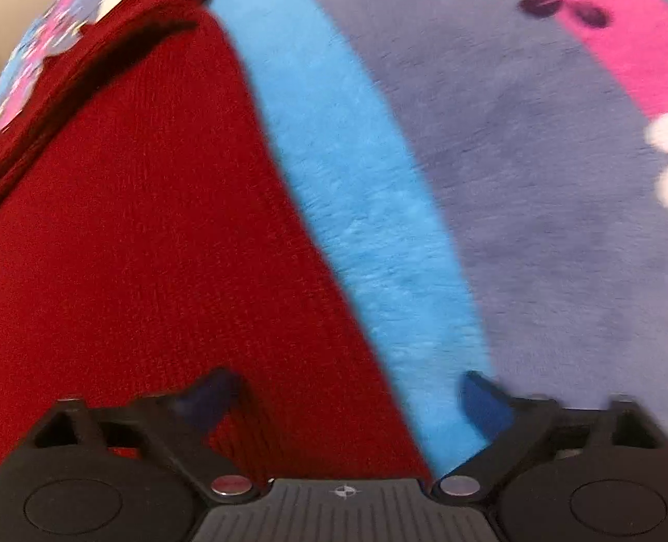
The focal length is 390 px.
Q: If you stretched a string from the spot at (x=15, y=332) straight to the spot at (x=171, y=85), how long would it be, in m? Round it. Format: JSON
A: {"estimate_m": 0.24}
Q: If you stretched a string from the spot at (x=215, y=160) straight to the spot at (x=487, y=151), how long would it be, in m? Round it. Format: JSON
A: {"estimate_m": 0.14}
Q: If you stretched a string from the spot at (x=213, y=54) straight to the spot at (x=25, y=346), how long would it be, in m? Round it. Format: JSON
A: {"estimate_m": 0.27}
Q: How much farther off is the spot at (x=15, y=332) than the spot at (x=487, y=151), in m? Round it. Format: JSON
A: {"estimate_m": 0.09}
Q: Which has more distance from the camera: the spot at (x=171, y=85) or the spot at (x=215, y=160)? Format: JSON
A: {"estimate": "spot at (x=171, y=85)"}
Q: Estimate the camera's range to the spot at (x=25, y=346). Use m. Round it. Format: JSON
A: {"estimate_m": 0.24}
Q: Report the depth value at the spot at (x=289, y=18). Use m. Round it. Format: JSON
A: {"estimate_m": 0.24}
